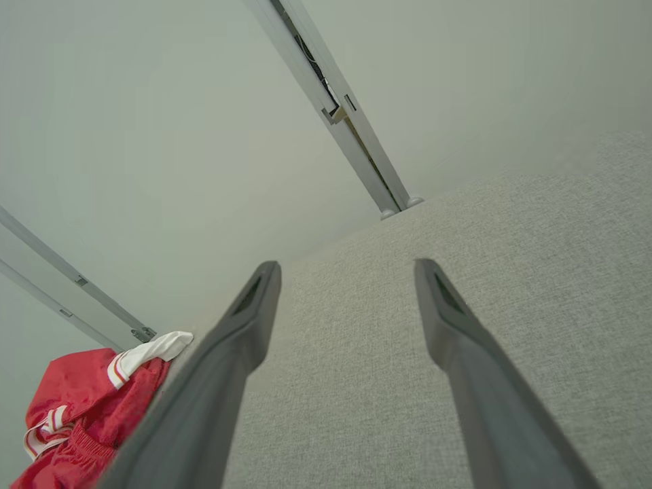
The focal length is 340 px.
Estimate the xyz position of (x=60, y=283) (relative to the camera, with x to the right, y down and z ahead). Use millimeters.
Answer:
(-840, 124, 1067)

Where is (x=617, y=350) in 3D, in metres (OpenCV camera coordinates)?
(0.162, 0.059, 0.177)

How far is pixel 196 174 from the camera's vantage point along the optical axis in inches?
31.90

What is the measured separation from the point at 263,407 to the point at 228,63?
62.6 cm

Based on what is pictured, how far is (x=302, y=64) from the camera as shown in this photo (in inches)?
24.95

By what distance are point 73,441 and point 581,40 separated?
92.2 centimetres

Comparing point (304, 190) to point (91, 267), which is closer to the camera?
point (304, 190)

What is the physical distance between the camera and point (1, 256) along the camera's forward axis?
0.97 m

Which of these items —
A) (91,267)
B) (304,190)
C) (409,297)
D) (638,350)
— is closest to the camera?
(638,350)

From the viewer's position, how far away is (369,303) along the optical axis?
0.33 m

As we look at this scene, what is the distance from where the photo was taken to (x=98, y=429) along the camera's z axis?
39.8 cm

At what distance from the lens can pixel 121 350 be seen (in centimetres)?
113.3

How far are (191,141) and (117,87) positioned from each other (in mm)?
186

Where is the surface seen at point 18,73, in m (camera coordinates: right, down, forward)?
(-0.693, -0.386, 0.741)

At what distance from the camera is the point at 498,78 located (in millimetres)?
582

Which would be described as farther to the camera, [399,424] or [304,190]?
[304,190]

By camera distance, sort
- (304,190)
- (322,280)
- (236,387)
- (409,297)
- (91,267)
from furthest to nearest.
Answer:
(91,267) > (304,190) > (322,280) > (409,297) > (236,387)

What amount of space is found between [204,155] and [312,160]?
254 mm

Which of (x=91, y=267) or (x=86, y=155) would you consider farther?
(x=91, y=267)

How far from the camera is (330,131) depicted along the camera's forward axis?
694 millimetres

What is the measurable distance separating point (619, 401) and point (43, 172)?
118.5cm

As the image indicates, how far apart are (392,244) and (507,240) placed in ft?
0.43

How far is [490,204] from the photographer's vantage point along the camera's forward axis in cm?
34.5
